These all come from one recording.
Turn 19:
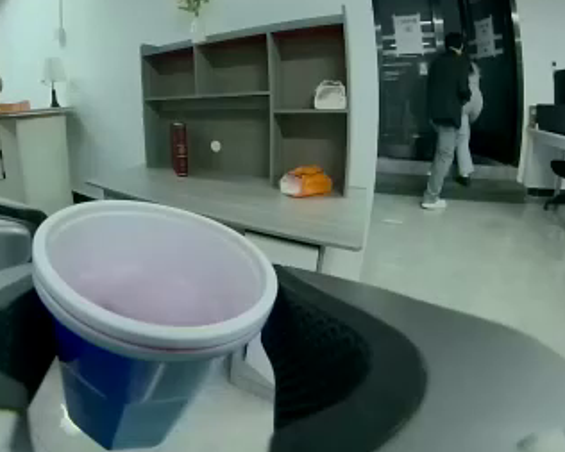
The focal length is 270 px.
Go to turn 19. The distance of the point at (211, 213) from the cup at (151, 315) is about sixty-nine centimetres.
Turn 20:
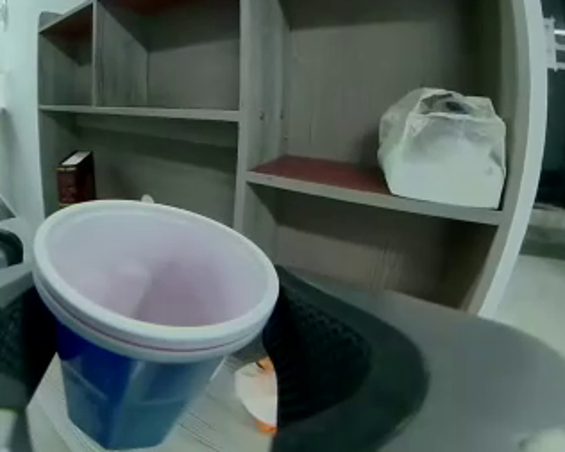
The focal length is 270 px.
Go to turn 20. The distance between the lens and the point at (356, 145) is thirty-seven centimetres.
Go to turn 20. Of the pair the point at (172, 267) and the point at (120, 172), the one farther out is the point at (120, 172).
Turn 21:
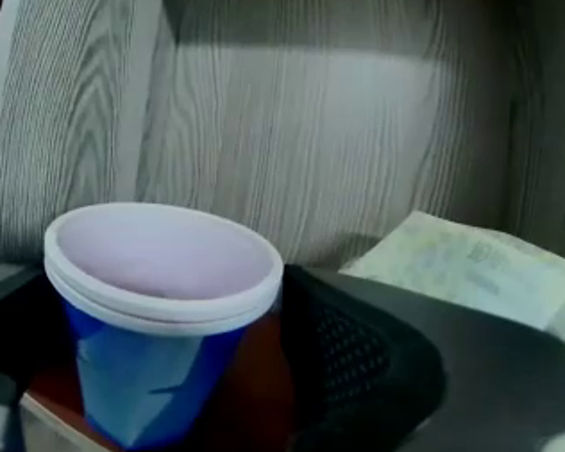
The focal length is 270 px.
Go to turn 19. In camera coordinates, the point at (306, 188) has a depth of ninety-three centimetres.
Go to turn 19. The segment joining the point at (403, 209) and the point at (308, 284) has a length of three hundred twenty-seven centimetres.
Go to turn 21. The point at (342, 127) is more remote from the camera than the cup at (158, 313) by twelve centimetres.
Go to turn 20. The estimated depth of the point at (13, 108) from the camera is seventy-eight centimetres.
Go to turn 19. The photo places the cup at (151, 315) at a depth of ten centimetres.
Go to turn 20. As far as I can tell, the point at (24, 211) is ninety-nine centimetres from the camera.
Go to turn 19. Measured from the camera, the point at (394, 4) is two hundred forty-nine centimetres away.
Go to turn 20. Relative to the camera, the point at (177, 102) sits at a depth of forty-four centimetres.
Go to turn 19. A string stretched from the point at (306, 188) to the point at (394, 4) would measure two hundred ninety-six centimetres.
